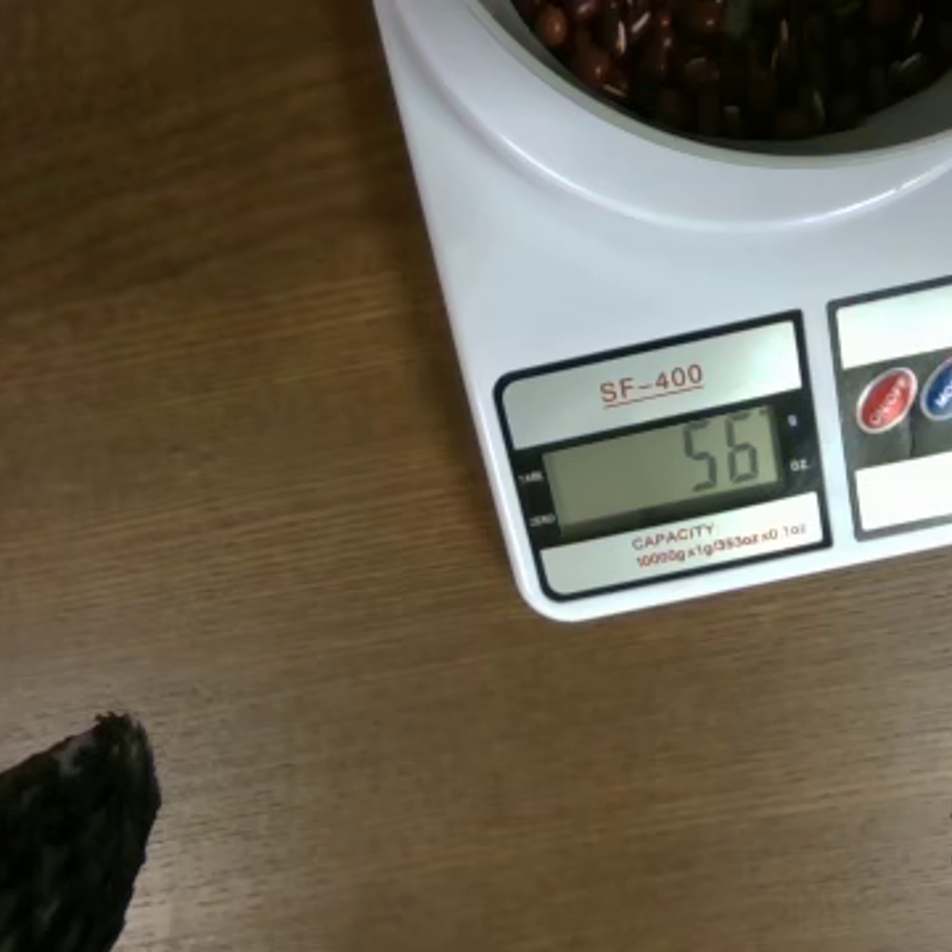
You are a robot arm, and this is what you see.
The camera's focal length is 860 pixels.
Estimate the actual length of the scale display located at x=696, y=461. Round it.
2 in

